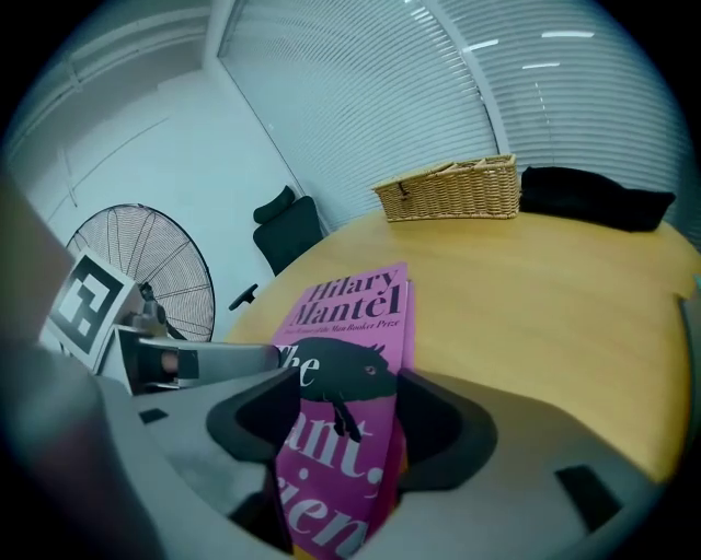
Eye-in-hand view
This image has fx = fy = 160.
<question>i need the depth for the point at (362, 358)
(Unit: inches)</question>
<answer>Around 4.4 inches.</answer>
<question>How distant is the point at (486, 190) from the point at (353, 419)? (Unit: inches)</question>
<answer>It comes to 13.1 inches.</answer>
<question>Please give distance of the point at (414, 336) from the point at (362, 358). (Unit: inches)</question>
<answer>Around 2.2 inches, point to point.</answer>
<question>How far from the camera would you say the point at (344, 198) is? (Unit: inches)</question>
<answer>Estimated at 33.3 inches.</answer>
